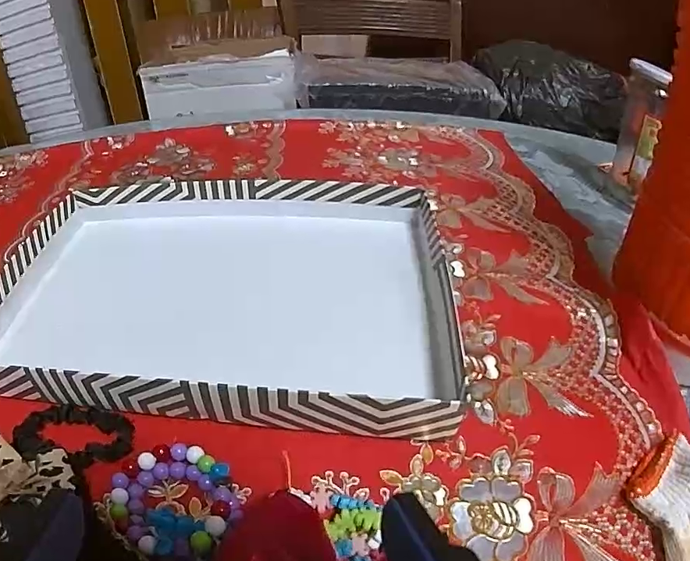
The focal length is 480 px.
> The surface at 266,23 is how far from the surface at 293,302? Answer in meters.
roughly 0.862 m
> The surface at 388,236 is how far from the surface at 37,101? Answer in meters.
roughly 1.156 m
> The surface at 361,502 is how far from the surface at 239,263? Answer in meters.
roughly 0.215 m
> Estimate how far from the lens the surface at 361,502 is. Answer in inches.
roughly 8.5 in
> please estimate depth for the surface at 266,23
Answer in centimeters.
roughly 95.0 cm
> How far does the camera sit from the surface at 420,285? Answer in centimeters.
roughly 35.6 cm
